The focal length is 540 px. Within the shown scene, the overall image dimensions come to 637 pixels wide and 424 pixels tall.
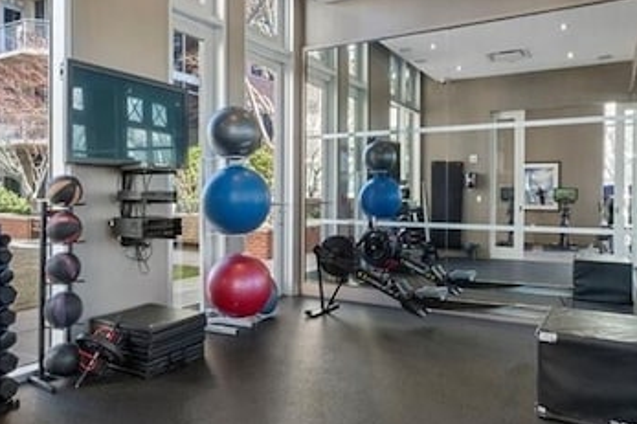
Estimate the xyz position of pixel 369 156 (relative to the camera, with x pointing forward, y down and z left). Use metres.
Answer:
(6.75, -0.70, -0.63)

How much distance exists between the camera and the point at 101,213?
4694mm

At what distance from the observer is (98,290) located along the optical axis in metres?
4.64

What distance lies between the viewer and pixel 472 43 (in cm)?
679

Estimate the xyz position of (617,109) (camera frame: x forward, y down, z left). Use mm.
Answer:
(6411, -1202, -3443)

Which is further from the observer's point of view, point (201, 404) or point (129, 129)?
point (129, 129)

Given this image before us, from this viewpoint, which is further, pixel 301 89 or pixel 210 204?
pixel 301 89

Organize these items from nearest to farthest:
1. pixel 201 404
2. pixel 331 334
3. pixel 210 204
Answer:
1. pixel 201 404
2. pixel 210 204
3. pixel 331 334

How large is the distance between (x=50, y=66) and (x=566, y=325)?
14.6ft

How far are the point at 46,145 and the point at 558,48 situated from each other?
5930mm

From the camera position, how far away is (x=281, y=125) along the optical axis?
7.53 metres

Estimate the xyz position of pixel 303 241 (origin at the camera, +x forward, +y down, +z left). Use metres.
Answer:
(7.62, 0.41, 0.23)

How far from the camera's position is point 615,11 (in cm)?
593

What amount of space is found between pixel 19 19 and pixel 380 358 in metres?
4.22

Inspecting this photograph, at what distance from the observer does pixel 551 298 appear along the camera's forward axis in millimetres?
6880

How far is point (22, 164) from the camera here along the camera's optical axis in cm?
427

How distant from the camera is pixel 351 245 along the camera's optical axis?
670 cm

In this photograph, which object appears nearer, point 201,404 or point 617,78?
point 201,404

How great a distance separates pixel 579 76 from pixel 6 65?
20.5 ft

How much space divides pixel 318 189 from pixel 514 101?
2820mm

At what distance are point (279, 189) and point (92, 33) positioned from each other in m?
3.55

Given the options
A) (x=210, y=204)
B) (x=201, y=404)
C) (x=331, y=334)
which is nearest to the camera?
(x=201, y=404)

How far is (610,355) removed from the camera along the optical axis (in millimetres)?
3475
